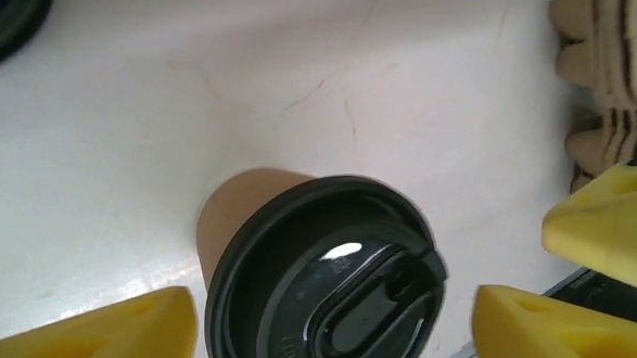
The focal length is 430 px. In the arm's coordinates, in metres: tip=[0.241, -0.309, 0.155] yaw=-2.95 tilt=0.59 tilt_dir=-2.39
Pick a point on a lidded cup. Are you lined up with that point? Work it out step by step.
Lidded cup: pixel (326, 302)
Spot straight below the gripper: (270, 251)
Gap right in the image ≈ 0.015 m
Gap up in the image ≈ -0.018 m
Image right, in the arm's axes = (cos(yaw), sin(yaw)) = (cos(-2.95), sin(-2.95)) = (-0.982, -0.190)
Image up, in the arm's axes = (-sin(yaw), cos(yaw)) = (0.190, -0.982)
Move = gap right × image right + gap up × image up = 0.015 × (-0.982, -0.190) + (-0.018) × (0.190, -0.982) = (-0.018, 0.015) m
Target = tip + move = (0.241, -0.309) + (-0.018, 0.015) = (0.223, -0.294) m
Distance to move = √((-0.018)² + 0.015²) = 0.023 m
Lined up (within 0.02 m)? 0.023 ≥ 0.02, so no
